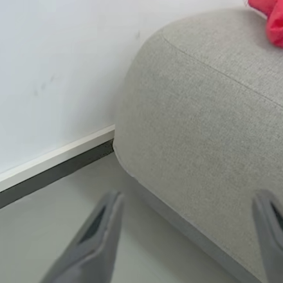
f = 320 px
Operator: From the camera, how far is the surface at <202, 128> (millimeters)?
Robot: That's 391 mm.
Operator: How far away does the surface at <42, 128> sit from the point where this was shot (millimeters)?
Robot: 559 mm from the camera.
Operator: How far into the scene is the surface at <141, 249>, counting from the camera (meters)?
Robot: Maybe 0.549 m.
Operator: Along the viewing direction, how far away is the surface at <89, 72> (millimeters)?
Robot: About 569 mm from the camera.
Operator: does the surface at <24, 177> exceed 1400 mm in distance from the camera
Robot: no
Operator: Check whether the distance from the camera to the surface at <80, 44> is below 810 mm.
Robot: yes
